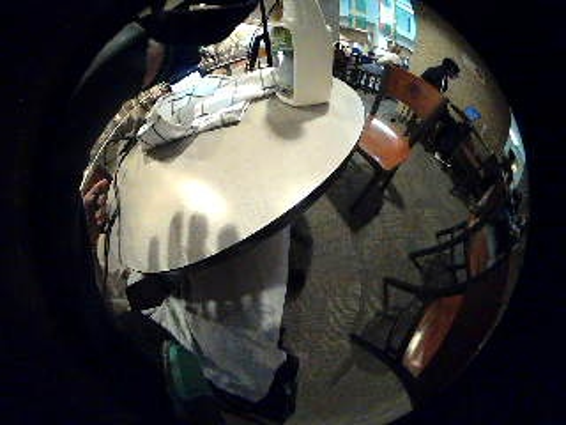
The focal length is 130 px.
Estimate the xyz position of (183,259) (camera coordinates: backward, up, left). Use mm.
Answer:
(-74, -39, 73)

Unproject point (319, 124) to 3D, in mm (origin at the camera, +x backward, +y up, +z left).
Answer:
(-146, 98, -39)

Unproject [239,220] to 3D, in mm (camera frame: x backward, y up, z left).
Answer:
(-91, -11, 34)

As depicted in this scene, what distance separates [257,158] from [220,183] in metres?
0.042

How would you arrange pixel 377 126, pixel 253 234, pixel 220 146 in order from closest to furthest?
1. pixel 253 234
2. pixel 220 146
3. pixel 377 126

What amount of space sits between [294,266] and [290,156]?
73.6 centimetres

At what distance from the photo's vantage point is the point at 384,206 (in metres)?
0.862

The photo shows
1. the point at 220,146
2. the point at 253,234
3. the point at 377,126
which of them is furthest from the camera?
the point at 377,126

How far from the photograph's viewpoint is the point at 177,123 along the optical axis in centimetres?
12.8

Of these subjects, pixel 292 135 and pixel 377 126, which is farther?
pixel 377 126

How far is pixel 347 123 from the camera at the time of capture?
0.493 ft

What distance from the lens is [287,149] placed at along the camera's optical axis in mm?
127

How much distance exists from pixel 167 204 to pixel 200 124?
12.6 cm

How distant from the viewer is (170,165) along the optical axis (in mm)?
129

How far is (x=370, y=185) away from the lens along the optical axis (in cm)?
59.0

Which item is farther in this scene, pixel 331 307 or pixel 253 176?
pixel 331 307

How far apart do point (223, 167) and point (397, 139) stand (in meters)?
0.844

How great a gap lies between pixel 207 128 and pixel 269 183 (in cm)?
14.6

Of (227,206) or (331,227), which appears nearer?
(227,206)

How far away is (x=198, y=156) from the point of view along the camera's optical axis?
132 mm

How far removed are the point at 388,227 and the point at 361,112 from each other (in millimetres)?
914

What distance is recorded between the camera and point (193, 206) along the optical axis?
98mm

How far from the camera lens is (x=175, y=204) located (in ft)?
0.325
